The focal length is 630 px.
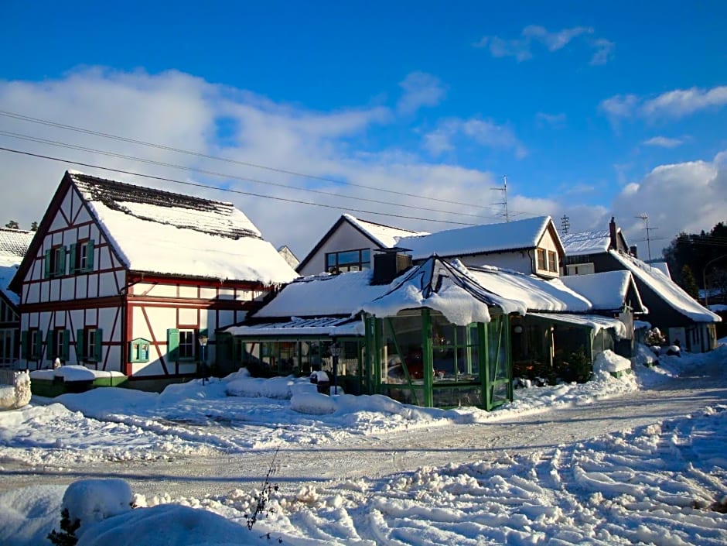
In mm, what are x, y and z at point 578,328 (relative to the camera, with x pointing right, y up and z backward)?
(8079, -2089, -23703)

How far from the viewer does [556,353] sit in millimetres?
23672

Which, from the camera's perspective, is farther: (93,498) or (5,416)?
(5,416)

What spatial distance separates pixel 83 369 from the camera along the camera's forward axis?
19922mm

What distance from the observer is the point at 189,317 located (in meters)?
23.1

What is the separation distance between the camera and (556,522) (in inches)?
272

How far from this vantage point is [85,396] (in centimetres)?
1802

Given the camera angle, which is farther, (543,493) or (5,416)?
(5,416)

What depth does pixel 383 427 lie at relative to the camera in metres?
13.3

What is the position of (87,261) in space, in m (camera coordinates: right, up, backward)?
(-10.22, 0.43, -23.42)

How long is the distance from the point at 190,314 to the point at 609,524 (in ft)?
61.5

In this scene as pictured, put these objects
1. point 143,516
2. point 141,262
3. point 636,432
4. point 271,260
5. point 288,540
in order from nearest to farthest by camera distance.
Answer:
point 143,516 → point 288,540 → point 636,432 → point 141,262 → point 271,260

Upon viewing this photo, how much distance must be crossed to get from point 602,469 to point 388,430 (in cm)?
523

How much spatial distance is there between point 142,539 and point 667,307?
35635 mm

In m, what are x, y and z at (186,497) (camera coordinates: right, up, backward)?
(-2.30, -2.91, -8.20)

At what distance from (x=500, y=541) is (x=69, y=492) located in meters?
4.13

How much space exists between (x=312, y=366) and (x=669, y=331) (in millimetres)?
25118

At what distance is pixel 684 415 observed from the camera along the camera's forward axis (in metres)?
13.6

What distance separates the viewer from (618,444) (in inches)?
404

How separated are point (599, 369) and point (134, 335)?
16087 millimetres

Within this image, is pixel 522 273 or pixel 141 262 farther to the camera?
pixel 522 273

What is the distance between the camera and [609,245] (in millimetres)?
38688

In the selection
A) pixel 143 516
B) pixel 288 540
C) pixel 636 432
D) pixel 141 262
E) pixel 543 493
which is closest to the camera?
pixel 143 516
